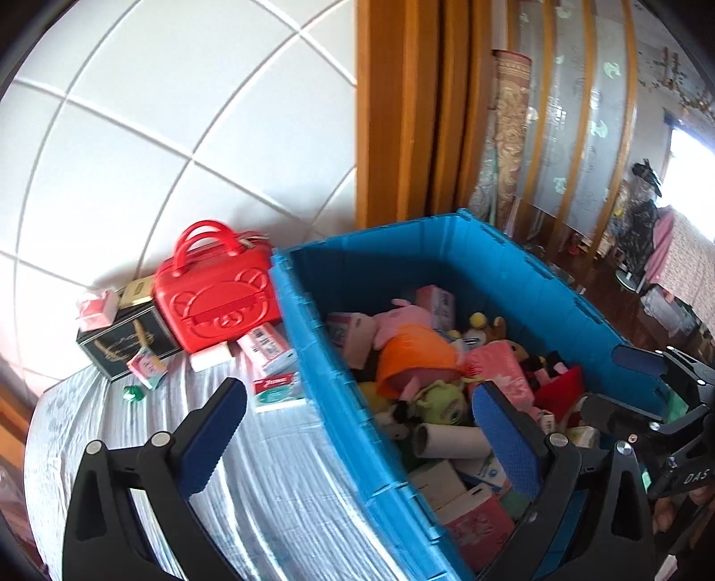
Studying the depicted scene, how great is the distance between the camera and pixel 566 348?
1.206 ft

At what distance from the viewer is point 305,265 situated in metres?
0.46

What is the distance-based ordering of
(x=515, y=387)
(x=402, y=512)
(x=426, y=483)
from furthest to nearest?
(x=515, y=387), (x=426, y=483), (x=402, y=512)

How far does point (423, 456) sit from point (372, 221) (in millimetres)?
678

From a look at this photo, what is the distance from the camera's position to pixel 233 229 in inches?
26.91

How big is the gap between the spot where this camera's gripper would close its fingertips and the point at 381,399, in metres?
0.28

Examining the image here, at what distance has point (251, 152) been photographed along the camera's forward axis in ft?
1.92

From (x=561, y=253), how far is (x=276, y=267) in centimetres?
319.3

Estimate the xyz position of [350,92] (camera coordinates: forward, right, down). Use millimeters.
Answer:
(614, -18, -598)

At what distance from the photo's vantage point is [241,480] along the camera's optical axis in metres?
0.41

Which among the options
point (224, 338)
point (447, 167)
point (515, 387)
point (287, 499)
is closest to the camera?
point (515, 387)

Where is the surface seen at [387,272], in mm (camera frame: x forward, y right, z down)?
(544, 61, -59)

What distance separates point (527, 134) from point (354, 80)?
3.041 feet

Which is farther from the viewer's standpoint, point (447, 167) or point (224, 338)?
point (447, 167)

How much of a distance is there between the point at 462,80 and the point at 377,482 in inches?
38.01

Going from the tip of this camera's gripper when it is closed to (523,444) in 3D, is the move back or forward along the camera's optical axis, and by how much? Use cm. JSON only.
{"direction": "back", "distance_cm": 6.5}

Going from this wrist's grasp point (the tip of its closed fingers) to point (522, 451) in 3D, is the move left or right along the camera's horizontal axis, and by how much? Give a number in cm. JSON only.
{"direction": "right", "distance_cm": 5.2}

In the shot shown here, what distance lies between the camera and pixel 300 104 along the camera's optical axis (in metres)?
0.57

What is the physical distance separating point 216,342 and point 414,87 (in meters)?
0.83

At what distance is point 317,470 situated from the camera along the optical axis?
44.1 centimetres

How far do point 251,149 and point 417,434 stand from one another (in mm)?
707

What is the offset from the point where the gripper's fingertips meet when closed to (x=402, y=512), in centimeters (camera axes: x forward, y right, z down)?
(3.7, 3.6, 13.1)

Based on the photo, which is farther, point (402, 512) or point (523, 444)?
point (402, 512)

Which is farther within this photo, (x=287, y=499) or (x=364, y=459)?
(x=287, y=499)

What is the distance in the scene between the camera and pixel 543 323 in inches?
16.05

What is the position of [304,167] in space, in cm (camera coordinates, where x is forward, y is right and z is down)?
(69.5, -14.8, -37.9)

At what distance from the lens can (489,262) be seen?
500 millimetres
